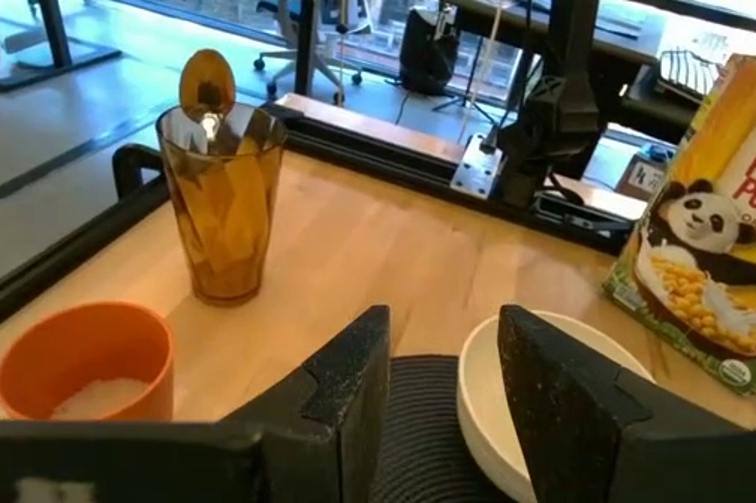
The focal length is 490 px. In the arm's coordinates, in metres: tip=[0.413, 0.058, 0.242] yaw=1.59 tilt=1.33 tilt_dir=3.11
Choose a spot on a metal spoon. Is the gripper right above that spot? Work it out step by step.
Metal spoon: at (204, 86)
Spot straight below the gripper: below the image
Offset right in the image ≈ -0.143 m
Offset up in the image ≈ 0.273 m
Image right, in the arm's axes = (cos(yaw), sin(yaw)) = (cos(1.59), sin(1.59)) = (-0.019, 1.000)
Image up, in the arm's axes = (-sin(yaw), cos(yaw)) = (-1.000, -0.019)
Move = offset right * image right + offset up * image up = -0.143 * (-0.019, 1.000) + 0.273 * (-1.000, -0.019) = (-0.270, -0.148) m
Goal = tip + move = (0.413, 0.058) + (-0.270, -0.148) = (0.143, -0.090) m
Distance to move = sqrt((-0.270)^2 + (-0.148)^2) = 0.308 m
Lined up (within 0.02 m)? 0.308 >= 0.02, so no
